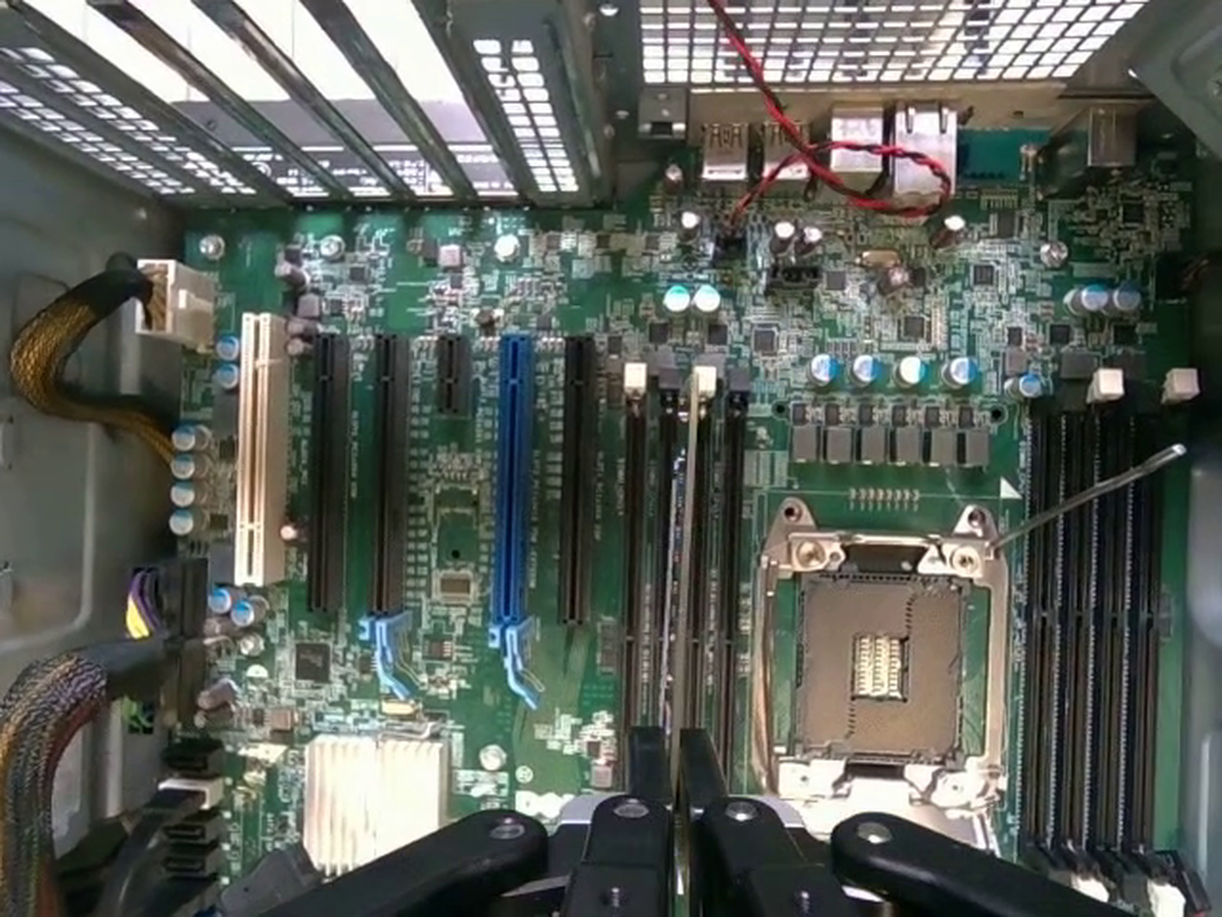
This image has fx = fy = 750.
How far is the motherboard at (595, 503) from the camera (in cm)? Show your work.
Real size ≈ 31.8 cm
Edge pixels: (180, 508), (1184, 497)
Size in pixels = √((1184 − 180)² + (508 − 497)²) = 1004 px
Distance from the camera = focal length × real size / size in pixels = 750 × 31.8 / 1004 = 23.8 cm
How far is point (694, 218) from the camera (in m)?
0.23
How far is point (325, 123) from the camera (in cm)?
18.8
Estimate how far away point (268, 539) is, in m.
0.24
